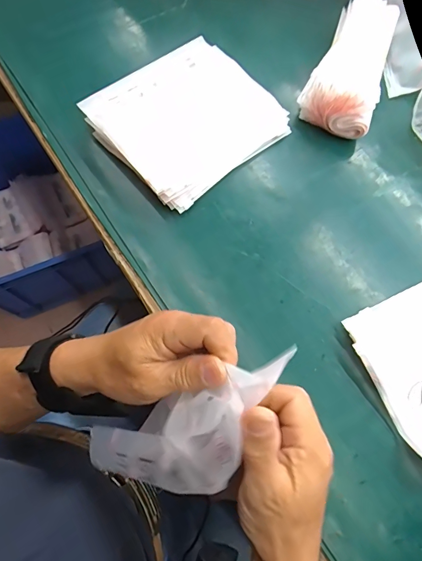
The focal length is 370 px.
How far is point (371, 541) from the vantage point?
32.3cm

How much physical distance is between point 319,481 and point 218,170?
34.1 centimetres

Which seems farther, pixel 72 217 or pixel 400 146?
pixel 72 217

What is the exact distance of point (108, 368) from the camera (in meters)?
0.28

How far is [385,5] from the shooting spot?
503 mm

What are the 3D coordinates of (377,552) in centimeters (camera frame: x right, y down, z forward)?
(14.5, 23.8, 32.1)

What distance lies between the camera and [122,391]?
0.28 meters

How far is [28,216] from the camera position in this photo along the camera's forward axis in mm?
1211

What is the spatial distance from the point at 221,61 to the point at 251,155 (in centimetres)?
13.5

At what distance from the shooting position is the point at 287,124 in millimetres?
473

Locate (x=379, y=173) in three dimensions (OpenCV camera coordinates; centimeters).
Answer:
(20.7, -13.2, 46.1)

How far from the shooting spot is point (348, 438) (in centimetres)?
35.7

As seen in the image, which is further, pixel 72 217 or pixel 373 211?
pixel 72 217

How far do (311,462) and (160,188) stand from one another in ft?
0.99

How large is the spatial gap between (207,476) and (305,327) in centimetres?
19.5

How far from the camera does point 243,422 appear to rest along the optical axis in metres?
0.24

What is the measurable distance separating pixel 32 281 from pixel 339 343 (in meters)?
0.81

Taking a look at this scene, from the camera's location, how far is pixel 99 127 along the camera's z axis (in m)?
0.43

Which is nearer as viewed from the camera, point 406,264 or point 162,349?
point 162,349

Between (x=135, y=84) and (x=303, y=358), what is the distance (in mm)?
375

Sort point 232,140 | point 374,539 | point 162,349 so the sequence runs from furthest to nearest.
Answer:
point 232,140, point 374,539, point 162,349

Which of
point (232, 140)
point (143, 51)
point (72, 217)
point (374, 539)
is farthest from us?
point (72, 217)

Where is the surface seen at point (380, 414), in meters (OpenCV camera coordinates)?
(0.168, 0.133, 0.368)
